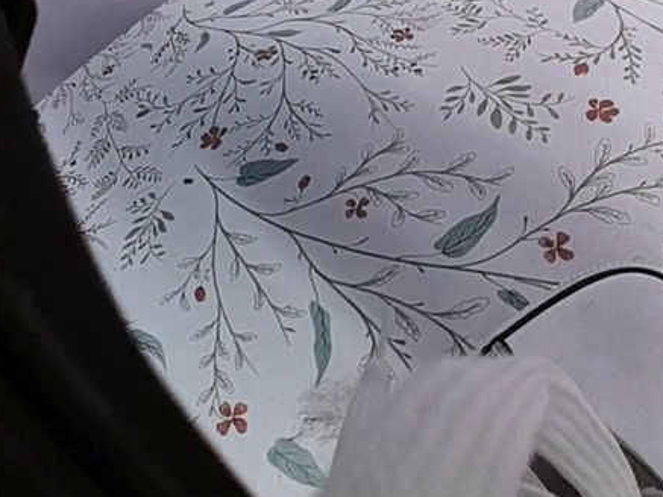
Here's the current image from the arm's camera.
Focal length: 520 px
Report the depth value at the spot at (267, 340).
Measured from the camera, the spot at (267, 340) is 20.3 cm away.
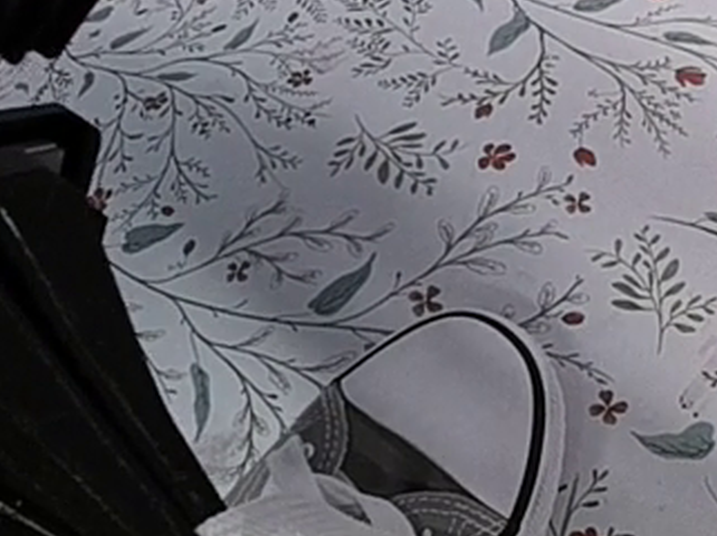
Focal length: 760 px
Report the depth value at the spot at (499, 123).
Measured from the camera, the spot at (499, 123) is 34.2 cm away.
